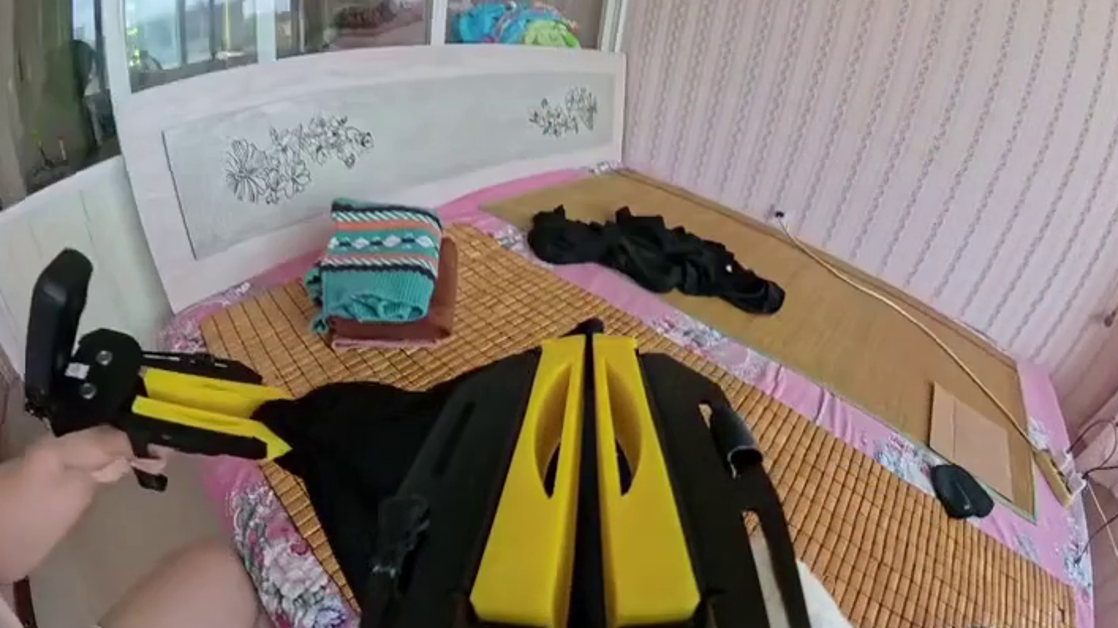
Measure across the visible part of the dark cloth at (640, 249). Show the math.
Real span ≈ 74.5 cm
Edges: (534, 220), (782, 288)
Apparent span = √((782 − 534)² + (288 − 220)²) = 257 px
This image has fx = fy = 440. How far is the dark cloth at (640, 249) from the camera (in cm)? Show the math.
Depth = focal length × real span / apparent span = 440 × 74.5 / 257 = 127.5 cm
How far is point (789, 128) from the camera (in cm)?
147.8
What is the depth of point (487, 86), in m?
1.26
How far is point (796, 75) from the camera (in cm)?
136.2
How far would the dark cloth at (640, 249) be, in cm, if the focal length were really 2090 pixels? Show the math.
Depth = focal length × real span / apparent span = 2090 × 74.5 / 257 = 605.9 cm
